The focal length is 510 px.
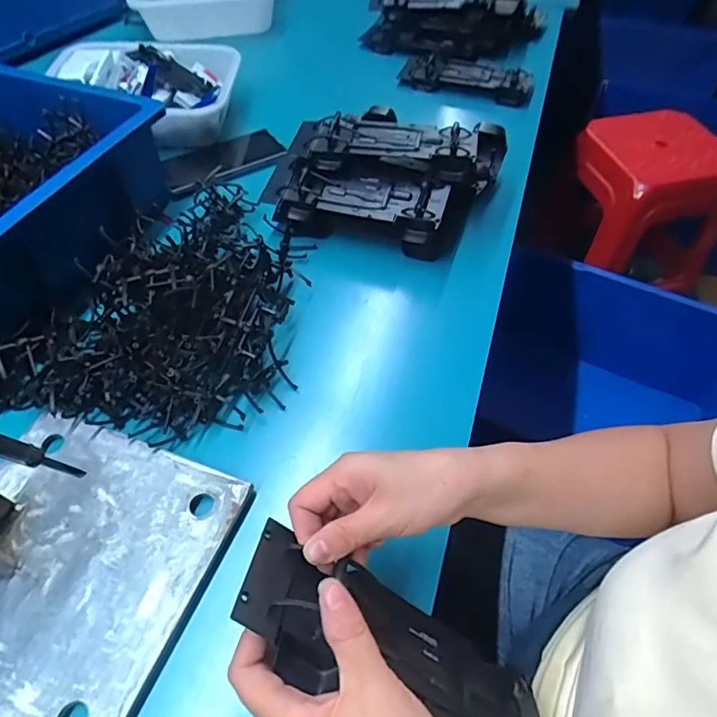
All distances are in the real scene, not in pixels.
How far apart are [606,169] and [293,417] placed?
0.929m

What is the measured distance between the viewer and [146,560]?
13.67 inches

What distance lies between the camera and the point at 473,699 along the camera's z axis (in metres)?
0.273

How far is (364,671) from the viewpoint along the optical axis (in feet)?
0.728

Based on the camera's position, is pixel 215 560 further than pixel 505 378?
No

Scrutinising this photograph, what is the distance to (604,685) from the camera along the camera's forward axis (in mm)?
233

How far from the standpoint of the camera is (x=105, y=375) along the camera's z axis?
1.394ft

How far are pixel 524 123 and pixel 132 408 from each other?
2.150ft

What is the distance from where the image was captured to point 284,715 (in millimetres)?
215

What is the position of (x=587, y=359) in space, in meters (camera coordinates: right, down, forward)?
(0.594, 0.003, 1.323)

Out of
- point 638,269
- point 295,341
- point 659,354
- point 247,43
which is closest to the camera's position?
point 295,341

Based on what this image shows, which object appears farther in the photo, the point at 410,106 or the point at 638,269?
the point at 638,269

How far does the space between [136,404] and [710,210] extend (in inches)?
47.35

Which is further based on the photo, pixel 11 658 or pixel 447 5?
pixel 447 5

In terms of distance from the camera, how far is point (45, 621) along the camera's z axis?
1.070ft

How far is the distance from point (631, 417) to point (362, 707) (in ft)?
4.557

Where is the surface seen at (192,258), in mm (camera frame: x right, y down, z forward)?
(-149, -90, 458)

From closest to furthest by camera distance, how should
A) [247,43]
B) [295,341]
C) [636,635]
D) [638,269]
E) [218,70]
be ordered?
[636,635] → [295,341] → [218,70] → [247,43] → [638,269]

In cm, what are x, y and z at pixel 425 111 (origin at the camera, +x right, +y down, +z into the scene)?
(10.1, -37.2, 76.7)

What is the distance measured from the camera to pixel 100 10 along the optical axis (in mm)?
835

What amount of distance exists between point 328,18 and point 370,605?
893 mm

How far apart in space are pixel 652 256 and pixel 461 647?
1362mm

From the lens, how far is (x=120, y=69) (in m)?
0.643
